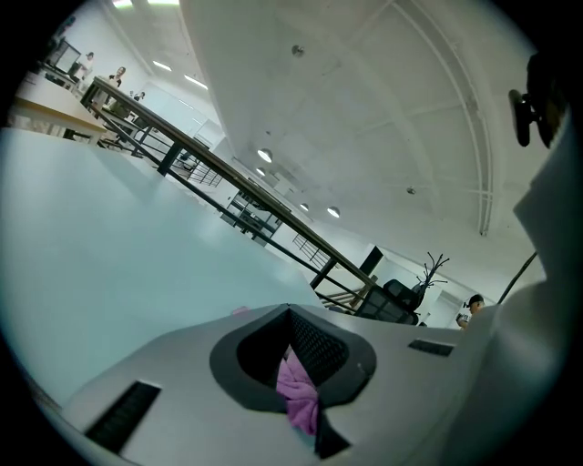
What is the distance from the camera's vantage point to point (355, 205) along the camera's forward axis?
4.397 m

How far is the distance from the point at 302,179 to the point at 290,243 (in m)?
3.838

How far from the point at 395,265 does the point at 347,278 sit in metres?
2.811

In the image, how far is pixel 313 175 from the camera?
458.0 cm

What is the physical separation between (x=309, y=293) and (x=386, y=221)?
173.81 inches

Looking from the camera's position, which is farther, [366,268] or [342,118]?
[366,268]

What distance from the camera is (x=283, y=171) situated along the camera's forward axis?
549.6 cm

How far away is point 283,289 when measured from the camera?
1.648 ft

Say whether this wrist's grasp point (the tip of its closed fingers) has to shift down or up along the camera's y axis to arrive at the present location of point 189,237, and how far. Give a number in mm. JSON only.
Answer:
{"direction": "up", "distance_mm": 43}

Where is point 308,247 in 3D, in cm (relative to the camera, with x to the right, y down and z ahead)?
(81.8, 65.1, 655.6)

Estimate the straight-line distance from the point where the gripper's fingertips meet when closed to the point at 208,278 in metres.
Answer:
0.272

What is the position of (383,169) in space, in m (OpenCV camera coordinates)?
(2.180, -1.508, 2.724)

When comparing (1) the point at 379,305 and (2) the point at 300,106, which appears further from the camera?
(2) the point at 300,106

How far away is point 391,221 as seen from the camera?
12.231ft

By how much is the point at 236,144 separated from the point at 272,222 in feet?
15.116

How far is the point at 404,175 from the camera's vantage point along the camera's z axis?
2447 mm

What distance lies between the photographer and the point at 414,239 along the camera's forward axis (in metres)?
3.357

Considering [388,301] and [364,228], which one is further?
[364,228]

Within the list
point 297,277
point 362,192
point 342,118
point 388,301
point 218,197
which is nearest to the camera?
point 297,277

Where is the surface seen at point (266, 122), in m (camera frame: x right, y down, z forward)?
(-0.736, -3.306, 3.409)

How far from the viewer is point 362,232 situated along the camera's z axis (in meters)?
5.051

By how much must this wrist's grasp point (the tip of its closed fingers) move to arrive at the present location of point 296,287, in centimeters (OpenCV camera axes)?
(1.6, 19.4, 50.1)

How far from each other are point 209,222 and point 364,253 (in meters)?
5.331

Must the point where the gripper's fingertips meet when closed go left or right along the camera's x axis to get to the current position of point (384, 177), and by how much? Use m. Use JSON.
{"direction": "right", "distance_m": 2.293}

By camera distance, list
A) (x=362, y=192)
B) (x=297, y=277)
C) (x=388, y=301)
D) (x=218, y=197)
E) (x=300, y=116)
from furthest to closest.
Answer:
1. (x=218, y=197)
2. (x=362, y=192)
3. (x=300, y=116)
4. (x=388, y=301)
5. (x=297, y=277)

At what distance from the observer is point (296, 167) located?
4.811m

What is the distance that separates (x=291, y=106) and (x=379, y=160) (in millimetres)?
2461
